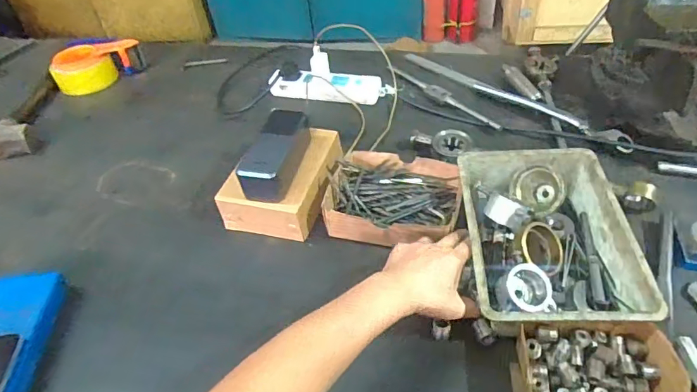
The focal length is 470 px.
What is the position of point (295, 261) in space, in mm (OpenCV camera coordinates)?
(-67, 83, 609)

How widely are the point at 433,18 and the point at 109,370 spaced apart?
211.2 centimetres

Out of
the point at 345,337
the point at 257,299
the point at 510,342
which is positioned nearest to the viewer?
the point at 345,337

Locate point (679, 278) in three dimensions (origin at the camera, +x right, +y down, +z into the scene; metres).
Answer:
(0.374, 0.093, 0.514)

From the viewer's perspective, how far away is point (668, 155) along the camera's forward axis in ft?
2.23

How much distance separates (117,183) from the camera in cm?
73.5

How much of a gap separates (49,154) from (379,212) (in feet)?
1.93

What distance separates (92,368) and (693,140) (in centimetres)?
84.8

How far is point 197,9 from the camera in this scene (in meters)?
2.39

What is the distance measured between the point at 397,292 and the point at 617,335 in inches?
9.26

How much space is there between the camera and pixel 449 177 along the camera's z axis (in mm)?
649

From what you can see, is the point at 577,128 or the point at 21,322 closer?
the point at 21,322

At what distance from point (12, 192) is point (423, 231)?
0.61 m

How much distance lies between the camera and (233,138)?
0.80 m

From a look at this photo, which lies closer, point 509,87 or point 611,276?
point 611,276

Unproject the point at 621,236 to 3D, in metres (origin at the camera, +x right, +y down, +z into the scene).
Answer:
(0.303, 0.045, 0.507)

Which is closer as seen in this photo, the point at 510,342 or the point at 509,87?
the point at 510,342

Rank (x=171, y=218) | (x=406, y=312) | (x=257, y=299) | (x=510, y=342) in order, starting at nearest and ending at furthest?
1. (x=406, y=312)
2. (x=510, y=342)
3. (x=257, y=299)
4. (x=171, y=218)

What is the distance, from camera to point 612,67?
79.6cm

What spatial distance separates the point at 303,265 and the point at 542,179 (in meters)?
0.33

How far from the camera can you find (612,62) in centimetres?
80.0

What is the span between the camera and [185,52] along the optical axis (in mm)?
1063

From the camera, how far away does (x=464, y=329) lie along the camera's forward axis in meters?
0.51
